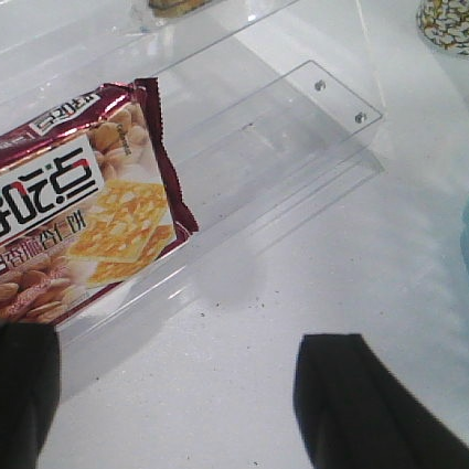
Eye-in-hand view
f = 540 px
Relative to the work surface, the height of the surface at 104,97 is 13 cm.
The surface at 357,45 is 0 cm above the work surface.
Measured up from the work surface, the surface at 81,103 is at 12 cm.
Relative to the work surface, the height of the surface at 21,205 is 11 cm.
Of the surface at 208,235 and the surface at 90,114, the surface at 208,235 is lower.
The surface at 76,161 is 11 cm above the work surface.
